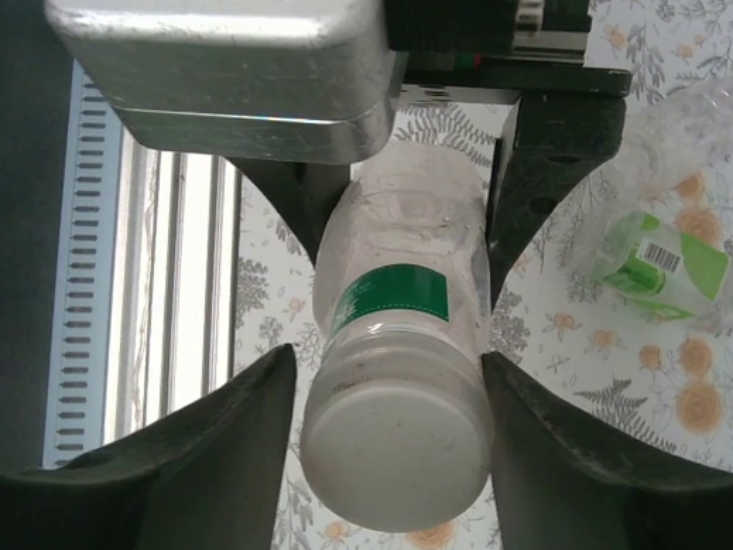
the barcode label near (x=665, y=265) z-depth:
0.39 m
the white cap near (x=394, y=448) z-depth:
0.11 m
the spot at pixel (x=143, y=256) z-depth:
0.43 m
the spot at pixel (x=177, y=535) z-depth:
0.07 m
the spot at pixel (x=581, y=378) z-depth:
0.43 m
the spot at pixel (x=329, y=209) z-depth:
0.19 m
est. distance the white cap near (x=394, y=448) to the barcode label near (x=665, y=265):
0.35 m
